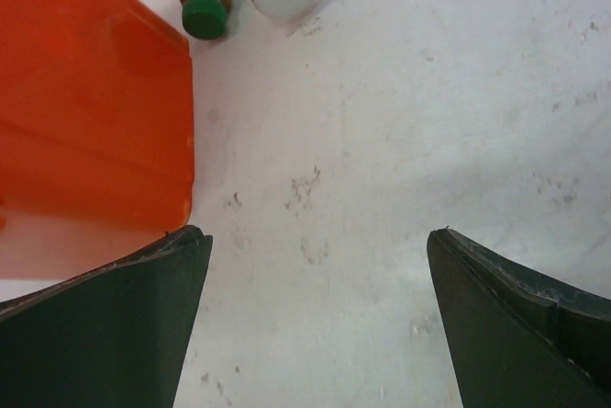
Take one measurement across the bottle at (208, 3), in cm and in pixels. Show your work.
Physical size ≈ 4.7 cm
Opposite edges: (182, 3), (232, 3)
Size in the image = 232 - 182 = 50 px
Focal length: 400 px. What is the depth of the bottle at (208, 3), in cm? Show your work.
Distance = focal length × physical size / size in the image = 400 × 4.7 / 50 = 37.6 cm
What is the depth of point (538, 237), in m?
0.21
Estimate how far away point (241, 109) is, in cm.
35.7
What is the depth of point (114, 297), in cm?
8.3
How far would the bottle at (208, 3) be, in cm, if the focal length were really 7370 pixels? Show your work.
Distance = focal length × physical size / size in the image = 7370 × 4.7 / 50 = 692.8 cm
